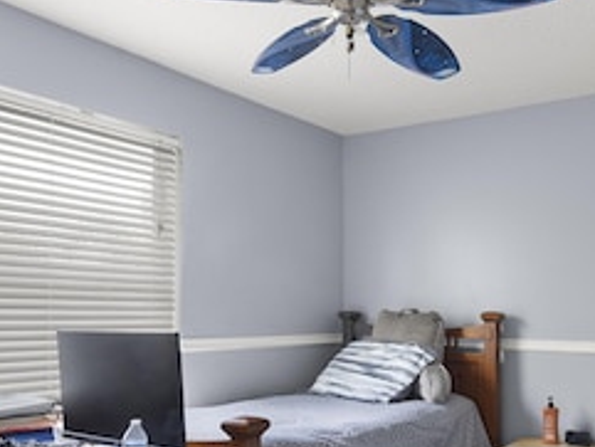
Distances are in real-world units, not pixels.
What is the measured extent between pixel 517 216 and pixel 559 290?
0.52 metres

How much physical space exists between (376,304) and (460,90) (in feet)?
4.99

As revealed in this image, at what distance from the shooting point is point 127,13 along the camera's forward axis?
3125 mm

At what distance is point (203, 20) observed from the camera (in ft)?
10.3

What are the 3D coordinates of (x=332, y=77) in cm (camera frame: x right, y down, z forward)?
(20, -74, 378)

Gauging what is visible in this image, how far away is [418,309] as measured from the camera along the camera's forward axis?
4408 mm

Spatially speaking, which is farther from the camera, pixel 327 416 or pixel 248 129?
pixel 248 129

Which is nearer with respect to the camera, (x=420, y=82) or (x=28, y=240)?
(x=28, y=240)

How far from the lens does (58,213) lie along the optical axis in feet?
10.7

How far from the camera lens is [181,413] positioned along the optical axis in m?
2.07

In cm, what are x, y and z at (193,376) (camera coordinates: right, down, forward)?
(-55, 85, 366)

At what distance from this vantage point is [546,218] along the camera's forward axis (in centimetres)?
400

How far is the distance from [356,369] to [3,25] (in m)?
2.42

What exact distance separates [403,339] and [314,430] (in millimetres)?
1425

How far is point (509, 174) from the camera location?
13.7ft

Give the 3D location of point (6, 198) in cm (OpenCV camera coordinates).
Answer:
(-123, -8, 308)

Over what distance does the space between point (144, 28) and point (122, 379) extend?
170 centimetres

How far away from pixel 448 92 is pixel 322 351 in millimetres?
1833

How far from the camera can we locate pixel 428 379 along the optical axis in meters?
3.72

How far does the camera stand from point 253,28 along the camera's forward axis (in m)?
3.21

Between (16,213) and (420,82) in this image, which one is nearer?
(16,213)
